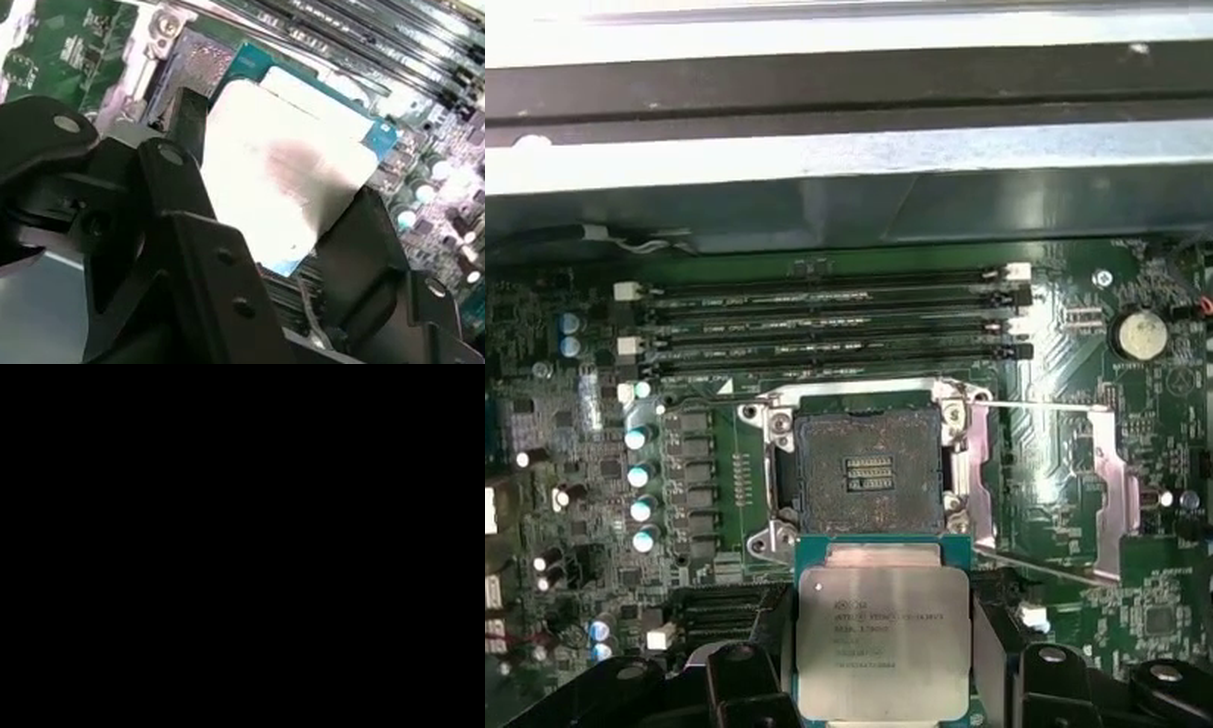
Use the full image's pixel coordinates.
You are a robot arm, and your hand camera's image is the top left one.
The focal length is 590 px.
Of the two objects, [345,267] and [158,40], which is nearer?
[345,267]

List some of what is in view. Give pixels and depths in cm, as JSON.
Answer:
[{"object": "cpu", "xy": [283, 172], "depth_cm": 15.1}]

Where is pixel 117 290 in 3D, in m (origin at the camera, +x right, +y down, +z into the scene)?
(-0.022, 0.019, 0.102)

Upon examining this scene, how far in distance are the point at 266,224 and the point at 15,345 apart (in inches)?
4.48

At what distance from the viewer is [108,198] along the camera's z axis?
10.7 cm

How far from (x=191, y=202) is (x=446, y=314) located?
2.20 inches

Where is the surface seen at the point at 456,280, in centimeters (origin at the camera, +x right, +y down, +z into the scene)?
(10.3, 4.8, 28.2)

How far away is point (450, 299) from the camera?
0.403 ft

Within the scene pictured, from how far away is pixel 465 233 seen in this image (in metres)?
0.27

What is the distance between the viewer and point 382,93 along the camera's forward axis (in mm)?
242

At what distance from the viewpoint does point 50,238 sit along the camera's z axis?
10.5 cm

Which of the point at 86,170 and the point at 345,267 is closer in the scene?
the point at 86,170

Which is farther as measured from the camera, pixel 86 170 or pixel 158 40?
pixel 158 40

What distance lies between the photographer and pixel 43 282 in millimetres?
246

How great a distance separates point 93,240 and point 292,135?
0.06 m

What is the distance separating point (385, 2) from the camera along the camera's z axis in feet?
0.74

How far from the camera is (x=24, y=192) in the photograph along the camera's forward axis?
99 mm

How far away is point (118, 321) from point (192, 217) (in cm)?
2.2
